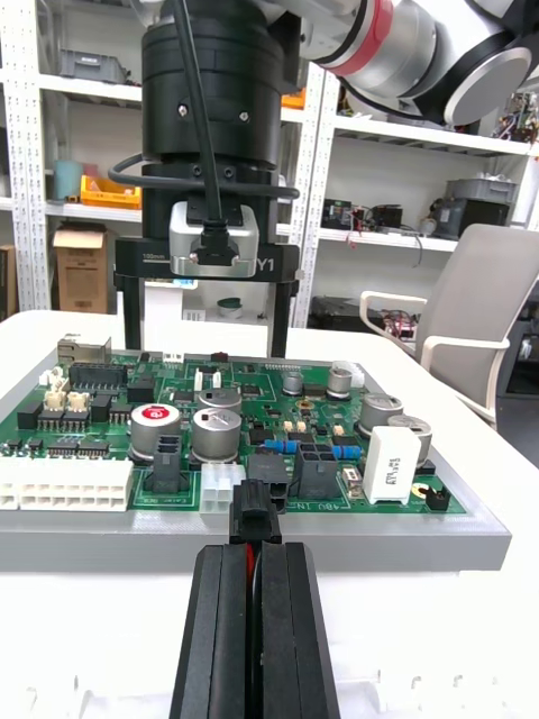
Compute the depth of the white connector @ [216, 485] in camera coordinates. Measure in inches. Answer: 5.9 in.
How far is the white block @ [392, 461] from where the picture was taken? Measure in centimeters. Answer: Somewhere near 16.2 cm.
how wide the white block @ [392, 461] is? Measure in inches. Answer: About 0.7 in.
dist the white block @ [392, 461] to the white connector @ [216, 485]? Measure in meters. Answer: Looks like 0.065 m.
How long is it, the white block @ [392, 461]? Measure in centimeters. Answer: I make the white block @ [392, 461] about 2.8 cm.
